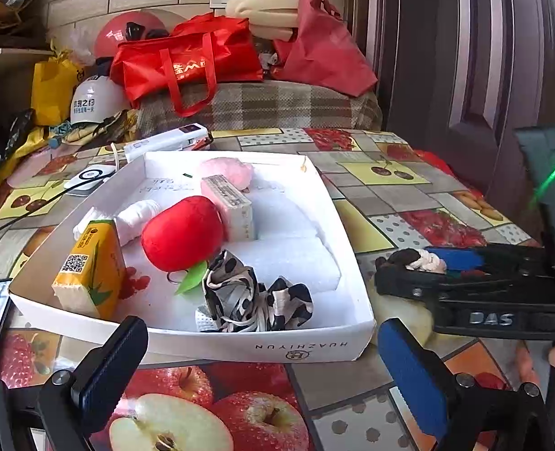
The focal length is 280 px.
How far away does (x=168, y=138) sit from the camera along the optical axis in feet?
1.410

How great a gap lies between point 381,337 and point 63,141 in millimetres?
907

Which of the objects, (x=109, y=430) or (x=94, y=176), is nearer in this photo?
(x=109, y=430)

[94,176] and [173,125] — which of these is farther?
[173,125]

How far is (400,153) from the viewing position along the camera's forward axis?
1.967ft

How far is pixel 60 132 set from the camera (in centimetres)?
63.6

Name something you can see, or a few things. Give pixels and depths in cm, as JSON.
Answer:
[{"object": "white cardboard box", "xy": [265, 347], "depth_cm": 13.9}]

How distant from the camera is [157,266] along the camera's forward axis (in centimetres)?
19.1

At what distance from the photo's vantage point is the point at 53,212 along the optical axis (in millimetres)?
291

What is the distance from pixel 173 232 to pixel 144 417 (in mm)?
123

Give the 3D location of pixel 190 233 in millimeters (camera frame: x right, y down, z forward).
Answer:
(-61, 5, 189)

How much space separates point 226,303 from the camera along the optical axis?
15.1 centimetres

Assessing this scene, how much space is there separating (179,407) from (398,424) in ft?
0.423

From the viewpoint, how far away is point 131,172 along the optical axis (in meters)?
0.331

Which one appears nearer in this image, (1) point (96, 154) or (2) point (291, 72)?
(1) point (96, 154)

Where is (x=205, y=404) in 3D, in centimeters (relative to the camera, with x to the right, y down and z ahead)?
(-4.0, 10.0, 12.9)

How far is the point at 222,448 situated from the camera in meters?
0.107

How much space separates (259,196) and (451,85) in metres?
0.839
